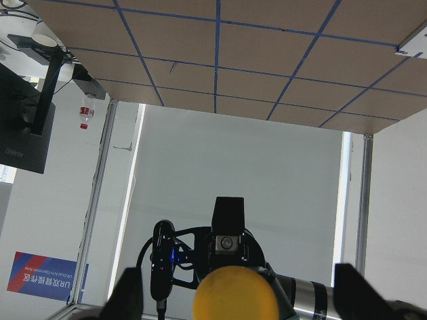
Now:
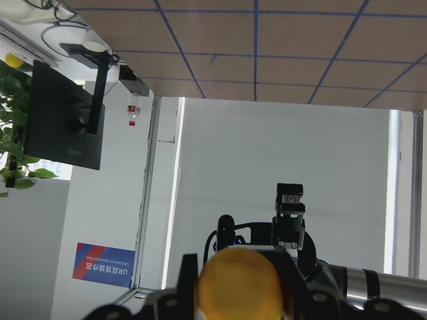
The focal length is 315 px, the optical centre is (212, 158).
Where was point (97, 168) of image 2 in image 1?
[41, 171]
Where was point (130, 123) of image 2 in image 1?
[82, 125]
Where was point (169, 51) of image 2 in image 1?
[127, 53]
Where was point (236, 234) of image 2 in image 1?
moved
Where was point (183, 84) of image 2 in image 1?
[141, 89]
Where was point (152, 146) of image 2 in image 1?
[104, 152]
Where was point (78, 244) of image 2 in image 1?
[17, 253]
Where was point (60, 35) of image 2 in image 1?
[8, 25]
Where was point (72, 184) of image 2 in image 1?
[14, 188]
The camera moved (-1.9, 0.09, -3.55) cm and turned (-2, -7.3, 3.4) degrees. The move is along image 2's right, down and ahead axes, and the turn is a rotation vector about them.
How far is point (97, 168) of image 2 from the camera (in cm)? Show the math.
Same point in image 1: (41, 171)
Lens distortion: small
Corrected for the turn = (41, 171) rotated by (2, 7.3, -3.4) degrees = (91, 168)
Disparity in x = 91 − 97 = -6 px, too small to triangulate
Estimated depth ≈ 143.3 cm
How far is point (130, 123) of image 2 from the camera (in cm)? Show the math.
Same point in image 1: (82, 125)
Lens distortion: small
Corrected for the turn = (82, 125) rotated by (2, 7.3, -3.4) degrees = (125, 122)
Disparity in x = 125 − 130 = -5 px, too small to triangulate
Estimated depth ≈ 155.5 cm
